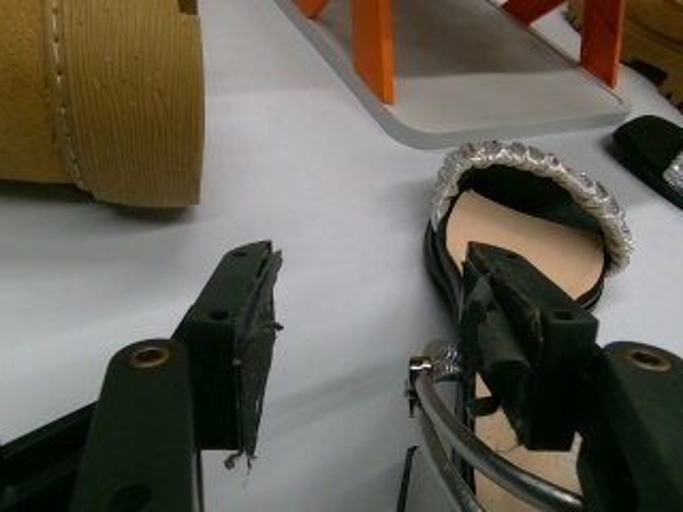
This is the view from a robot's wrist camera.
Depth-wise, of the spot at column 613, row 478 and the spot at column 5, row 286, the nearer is the spot at column 613, row 478.
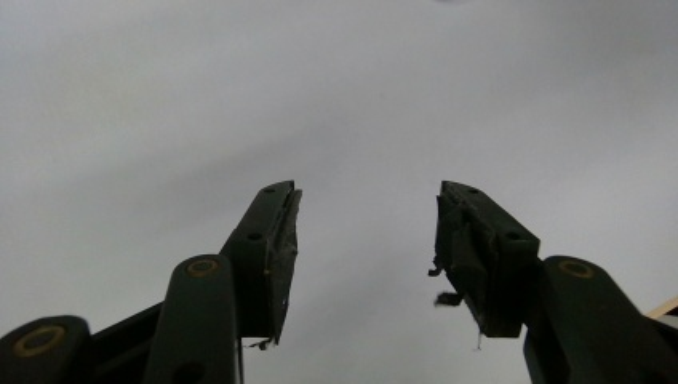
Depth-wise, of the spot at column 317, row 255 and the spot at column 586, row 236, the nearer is the spot at column 317, row 255.
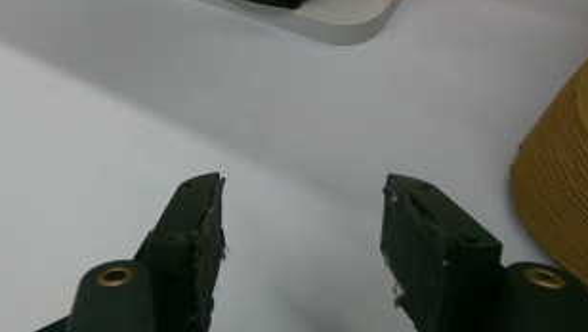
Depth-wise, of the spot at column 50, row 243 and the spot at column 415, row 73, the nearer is the spot at column 50, row 243.
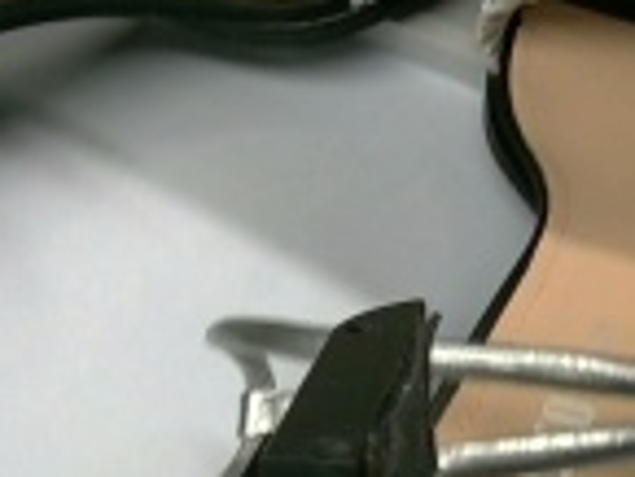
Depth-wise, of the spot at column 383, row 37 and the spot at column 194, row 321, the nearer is the spot at column 194, row 321.
